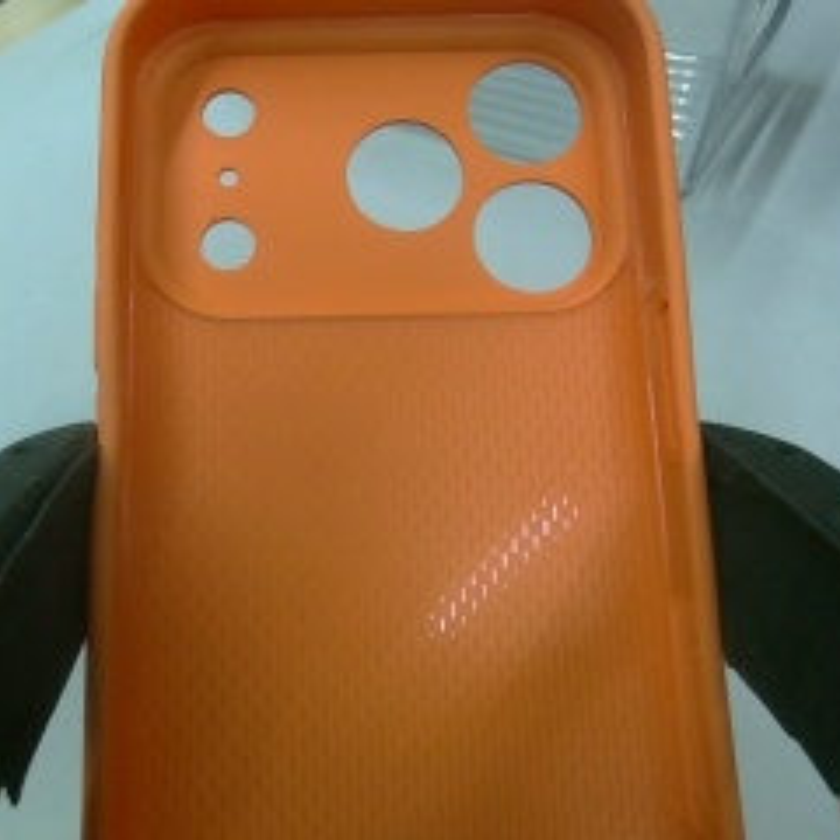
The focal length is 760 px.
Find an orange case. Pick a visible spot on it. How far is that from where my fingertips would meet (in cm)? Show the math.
Where the fingertips would meet: pixel (384, 471), depth ~ 11.4 cm
Orange case: pixel (407, 645), depth ~ 8.8 cm
Ahead = object depth - fingertip depth = 8.8 - 11.4 = -2.6 cm
Right of the fingertips ~ 0.1 cm
Down from the fingertips ~ 1.9 cm
Straight-line distance = sqrt(ahead**2 + right**2 + down**2) = sqrt((-2.6)**2 + 0.1**2 + 1.9**2) = 3.2 cm
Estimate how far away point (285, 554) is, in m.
0.090
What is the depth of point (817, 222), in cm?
24.4
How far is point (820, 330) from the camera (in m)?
0.218
